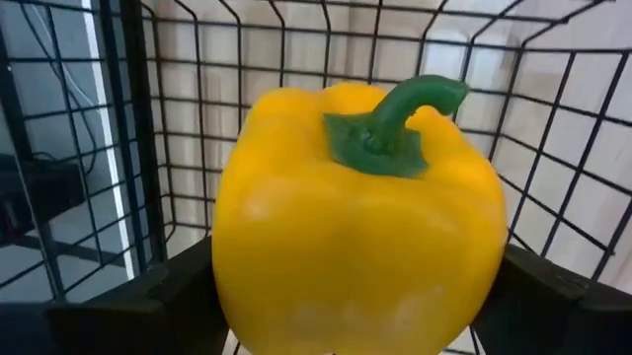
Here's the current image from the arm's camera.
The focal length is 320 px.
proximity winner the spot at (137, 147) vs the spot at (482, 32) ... spot at (482, 32)
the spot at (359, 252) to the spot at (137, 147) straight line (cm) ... 21.3
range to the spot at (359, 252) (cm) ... 6.8
